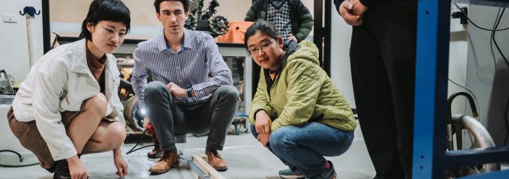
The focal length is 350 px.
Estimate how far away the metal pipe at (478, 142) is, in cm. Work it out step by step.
Opposite edges: (462, 114), (471, 175)
Real size ≈ 21.7 cm
Size in the image = √((471 − 462)² + (175 − 114)²) = 62 px
Distance = focal length × real size ÷ size in the image = 350 × 21.7 ÷ 62 = 122.5 cm
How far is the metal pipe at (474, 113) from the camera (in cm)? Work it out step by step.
Opposite edges: (459, 91), (461, 149)
Real size ≈ 24.0 cm
Size in the image = √((461 − 459)² + (149 − 91)²) = 58 px
Distance = focal length × real size ÷ size in the image = 350 × 24.0 ÷ 58 = 144.8 cm
